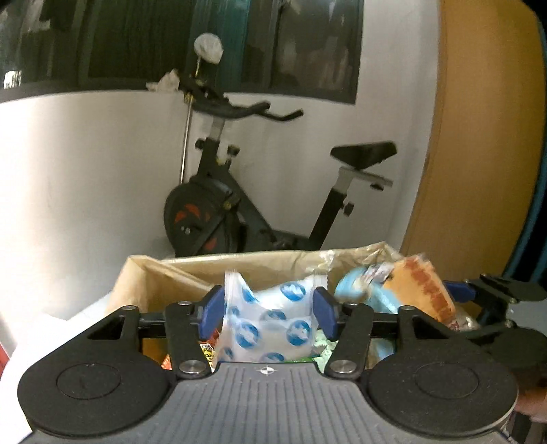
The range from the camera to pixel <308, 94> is 1.114 m.
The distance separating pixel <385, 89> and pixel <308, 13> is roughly 0.598 m.
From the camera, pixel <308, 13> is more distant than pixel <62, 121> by 0.269 m.
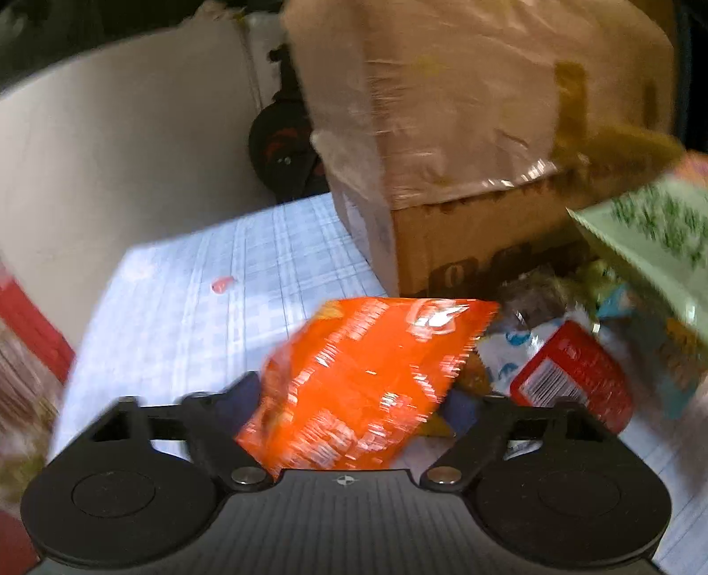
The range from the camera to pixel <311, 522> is 0.046 m.
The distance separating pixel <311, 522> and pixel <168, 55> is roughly 1.366 m.
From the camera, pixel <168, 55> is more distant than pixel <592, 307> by 0.648 m.
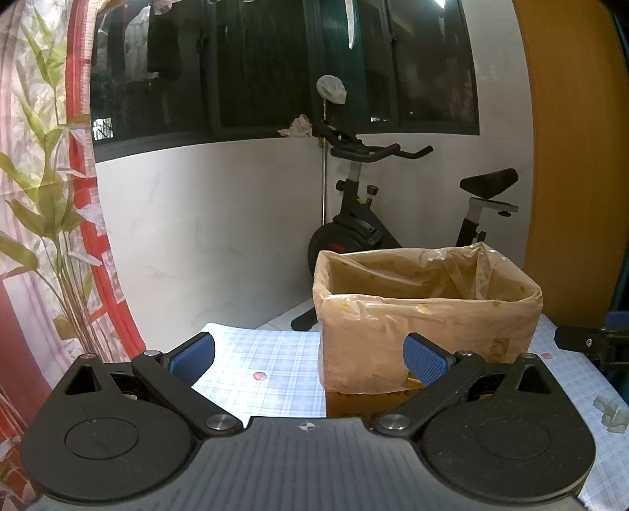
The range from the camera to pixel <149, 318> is 1.093 m.
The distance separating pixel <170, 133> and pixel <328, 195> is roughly 0.963 m.
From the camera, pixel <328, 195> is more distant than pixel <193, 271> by 0.500 m.
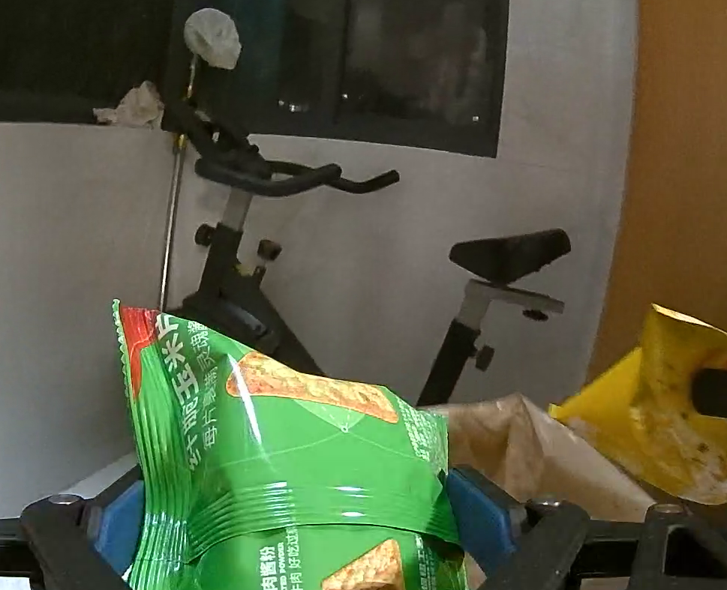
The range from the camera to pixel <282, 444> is 0.115 m.
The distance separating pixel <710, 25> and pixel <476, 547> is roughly 0.762 m.
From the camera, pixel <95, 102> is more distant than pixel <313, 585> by 1.259 m.
